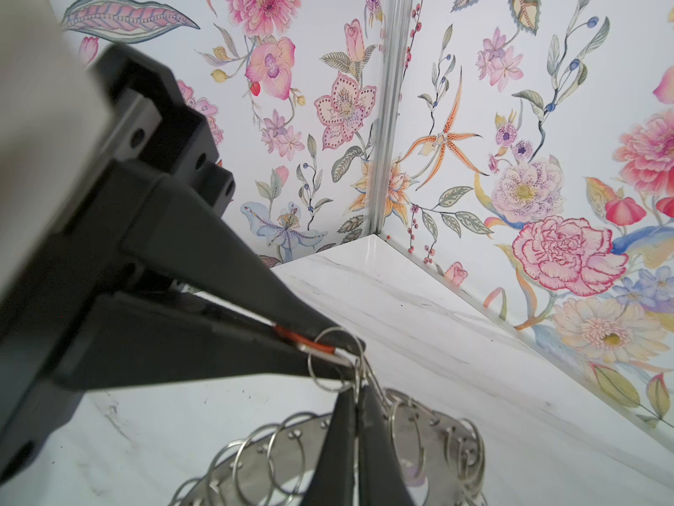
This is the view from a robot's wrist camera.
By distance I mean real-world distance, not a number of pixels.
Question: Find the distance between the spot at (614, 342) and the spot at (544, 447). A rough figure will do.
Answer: I'd say 21 cm.

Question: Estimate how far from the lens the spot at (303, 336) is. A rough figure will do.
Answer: It's roughly 9 cm from the lens.

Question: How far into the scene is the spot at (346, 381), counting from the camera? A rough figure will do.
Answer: Estimated at 10 cm.

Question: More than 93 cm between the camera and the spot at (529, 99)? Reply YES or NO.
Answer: NO

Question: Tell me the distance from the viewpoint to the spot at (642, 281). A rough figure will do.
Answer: Its depth is about 39 cm.

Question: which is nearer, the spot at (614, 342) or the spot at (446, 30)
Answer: The spot at (614, 342).

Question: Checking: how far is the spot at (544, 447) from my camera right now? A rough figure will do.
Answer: The spot at (544, 447) sits about 37 cm away.

